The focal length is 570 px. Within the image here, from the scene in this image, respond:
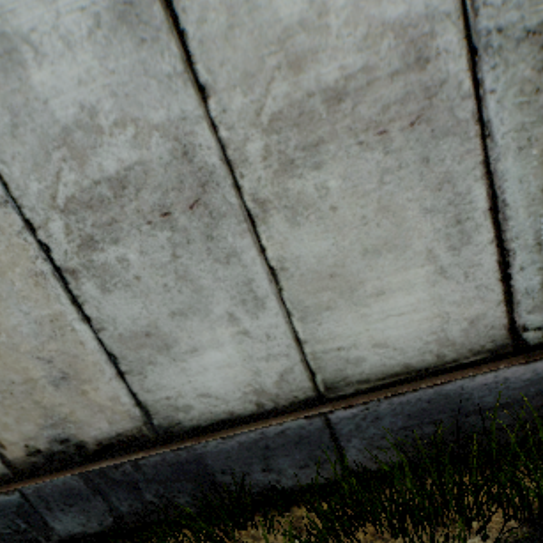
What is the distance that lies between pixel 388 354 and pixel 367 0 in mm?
1829

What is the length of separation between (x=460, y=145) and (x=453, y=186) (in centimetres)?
20

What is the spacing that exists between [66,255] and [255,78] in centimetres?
143

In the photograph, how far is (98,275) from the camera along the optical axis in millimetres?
3370

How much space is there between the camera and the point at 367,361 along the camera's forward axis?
348 centimetres

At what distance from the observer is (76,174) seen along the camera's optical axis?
3149mm

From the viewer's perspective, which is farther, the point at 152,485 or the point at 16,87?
the point at 152,485

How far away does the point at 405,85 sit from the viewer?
2.88 m

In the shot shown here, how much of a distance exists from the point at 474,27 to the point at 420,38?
238 mm

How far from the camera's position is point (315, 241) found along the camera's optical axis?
3200 mm

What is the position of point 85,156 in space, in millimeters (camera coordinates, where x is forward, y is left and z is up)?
(3111, 960, 563)

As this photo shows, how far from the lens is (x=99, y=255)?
3.32 metres

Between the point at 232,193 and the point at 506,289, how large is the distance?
162 cm

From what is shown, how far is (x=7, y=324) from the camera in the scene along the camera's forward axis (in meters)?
3.55

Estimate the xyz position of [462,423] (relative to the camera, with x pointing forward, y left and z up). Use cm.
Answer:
(357, -125, -100)

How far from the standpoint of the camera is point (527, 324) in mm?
3305

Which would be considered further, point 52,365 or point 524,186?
point 52,365

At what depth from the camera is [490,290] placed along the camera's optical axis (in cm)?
324

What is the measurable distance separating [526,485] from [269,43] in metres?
2.74

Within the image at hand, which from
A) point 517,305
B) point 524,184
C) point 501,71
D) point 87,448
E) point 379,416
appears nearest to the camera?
point 501,71

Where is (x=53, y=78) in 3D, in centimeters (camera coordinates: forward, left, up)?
(298, 105, 89)

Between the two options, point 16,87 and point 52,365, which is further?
point 52,365

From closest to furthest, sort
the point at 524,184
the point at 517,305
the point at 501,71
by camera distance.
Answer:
the point at 501,71, the point at 524,184, the point at 517,305
